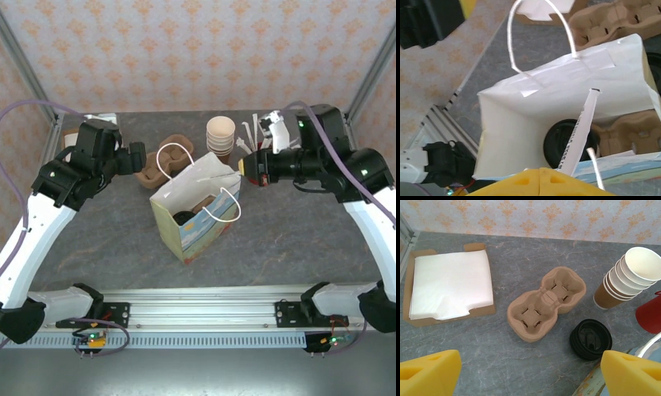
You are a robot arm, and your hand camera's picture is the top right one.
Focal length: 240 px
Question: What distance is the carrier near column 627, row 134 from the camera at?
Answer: 432 mm.

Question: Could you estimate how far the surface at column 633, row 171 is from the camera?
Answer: 286 mm.

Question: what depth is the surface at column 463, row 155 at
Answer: 616 mm.

